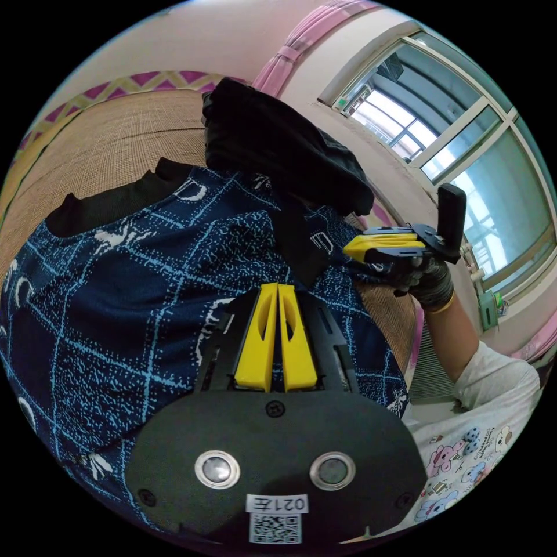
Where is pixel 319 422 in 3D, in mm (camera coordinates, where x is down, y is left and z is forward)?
(45, -13, 41)

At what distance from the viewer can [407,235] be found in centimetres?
16.9

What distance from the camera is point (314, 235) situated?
224 millimetres

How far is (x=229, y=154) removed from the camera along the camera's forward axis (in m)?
0.178

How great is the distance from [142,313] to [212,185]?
16.4 cm

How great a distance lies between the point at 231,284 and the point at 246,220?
64 millimetres

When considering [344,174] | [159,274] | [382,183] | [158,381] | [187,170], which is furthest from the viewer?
[382,183]

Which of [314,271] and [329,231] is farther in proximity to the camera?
[329,231]

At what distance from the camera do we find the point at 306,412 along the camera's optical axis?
4.4 cm

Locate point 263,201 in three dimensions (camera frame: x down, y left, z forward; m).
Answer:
(-0.111, 0.024, 0.205)

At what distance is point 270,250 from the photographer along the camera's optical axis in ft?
0.554

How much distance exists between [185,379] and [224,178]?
22.8cm

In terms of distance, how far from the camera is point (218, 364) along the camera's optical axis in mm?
65

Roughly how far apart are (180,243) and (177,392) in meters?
0.119

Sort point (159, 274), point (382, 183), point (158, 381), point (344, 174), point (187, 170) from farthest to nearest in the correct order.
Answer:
point (382, 183) > point (344, 174) > point (187, 170) > point (159, 274) > point (158, 381)

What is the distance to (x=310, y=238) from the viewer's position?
8.45 inches

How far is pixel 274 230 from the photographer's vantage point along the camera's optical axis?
0.540 feet

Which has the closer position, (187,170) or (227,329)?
(227,329)

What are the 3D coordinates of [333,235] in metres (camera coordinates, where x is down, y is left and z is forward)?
(-0.082, -0.088, 0.263)

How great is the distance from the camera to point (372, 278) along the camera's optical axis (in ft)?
0.833

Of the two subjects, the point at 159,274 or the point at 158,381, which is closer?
the point at 158,381

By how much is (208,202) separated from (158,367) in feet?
0.557

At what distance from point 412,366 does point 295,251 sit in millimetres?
340
